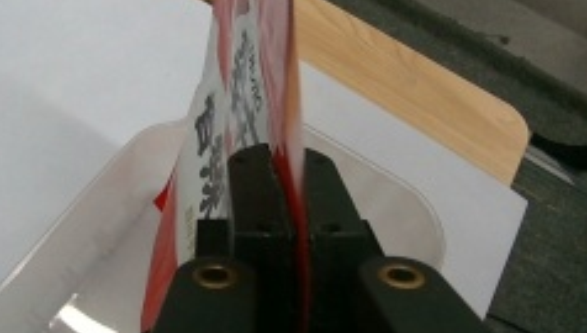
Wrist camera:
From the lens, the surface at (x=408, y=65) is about 42.9 cm away.
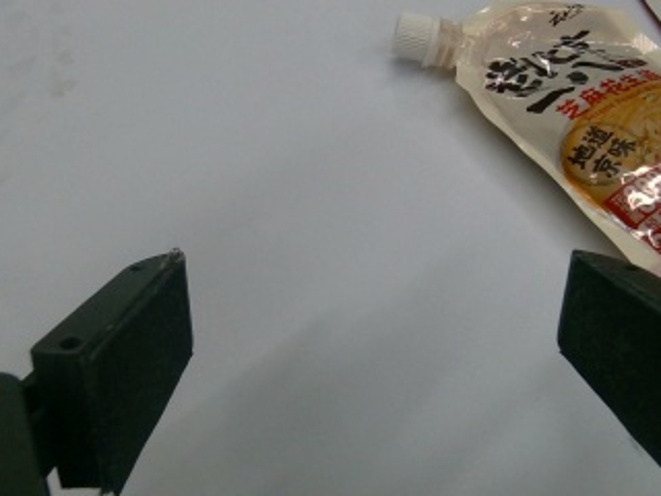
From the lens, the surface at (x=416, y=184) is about 16.6 cm away.
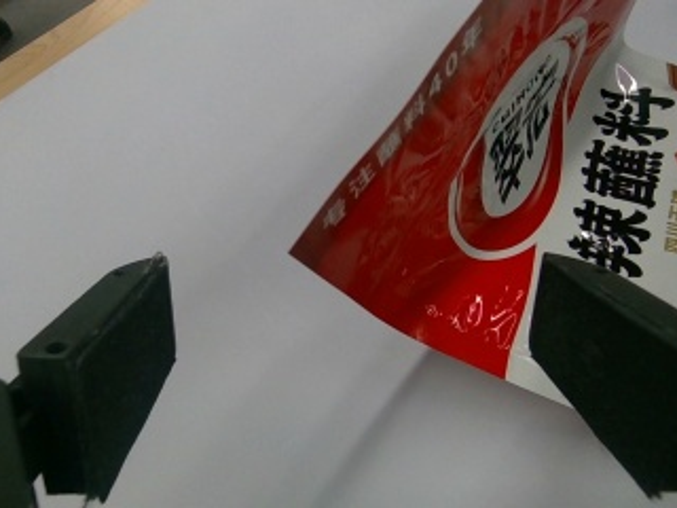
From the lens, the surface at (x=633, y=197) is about 19.7 cm away.
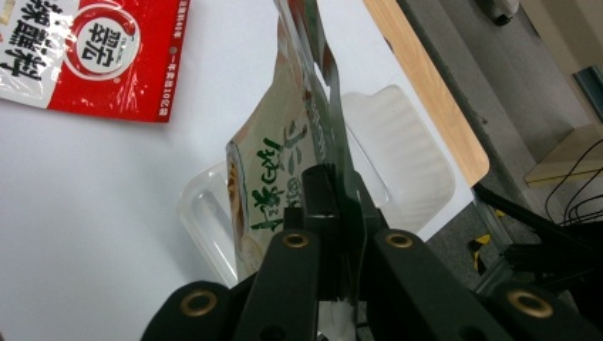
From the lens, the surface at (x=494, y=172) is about 135.6 cm away.
